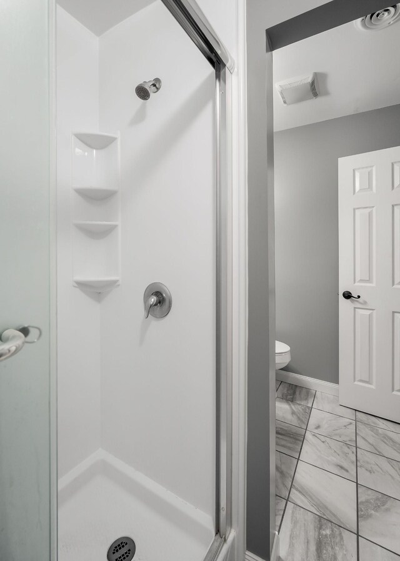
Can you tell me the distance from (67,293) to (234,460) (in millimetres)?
1063

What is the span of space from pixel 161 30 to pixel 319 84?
122cm

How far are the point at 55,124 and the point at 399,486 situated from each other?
2.07m

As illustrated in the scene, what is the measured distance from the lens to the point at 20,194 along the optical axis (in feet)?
1.27

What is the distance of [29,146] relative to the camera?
0.39m

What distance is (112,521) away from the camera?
1.20 metres

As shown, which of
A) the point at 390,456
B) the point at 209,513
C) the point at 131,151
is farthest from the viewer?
the point at 390,456

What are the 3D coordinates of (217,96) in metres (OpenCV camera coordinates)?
(0.06, -0.63, 0.91)

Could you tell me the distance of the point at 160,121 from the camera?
1.19 metres

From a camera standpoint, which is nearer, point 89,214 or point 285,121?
point 89,214

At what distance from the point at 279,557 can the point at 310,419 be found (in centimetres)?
104

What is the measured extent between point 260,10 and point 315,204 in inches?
67.9

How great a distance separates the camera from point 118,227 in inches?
54.2

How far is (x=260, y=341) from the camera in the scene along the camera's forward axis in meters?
0.94

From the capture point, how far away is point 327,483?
55.3 inches

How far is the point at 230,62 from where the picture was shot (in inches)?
35.0

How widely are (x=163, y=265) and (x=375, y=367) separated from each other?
186cm

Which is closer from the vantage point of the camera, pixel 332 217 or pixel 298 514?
pixel 298 514

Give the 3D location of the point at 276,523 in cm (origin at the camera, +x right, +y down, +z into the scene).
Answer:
(35, 109, 119)

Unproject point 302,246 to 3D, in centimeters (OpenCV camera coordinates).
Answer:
(95, -32, 246)

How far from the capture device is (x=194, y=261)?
111cm

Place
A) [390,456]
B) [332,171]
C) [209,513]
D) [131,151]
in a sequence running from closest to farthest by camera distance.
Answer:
[209,513] < [131,151] < [390,456] < [332,171]
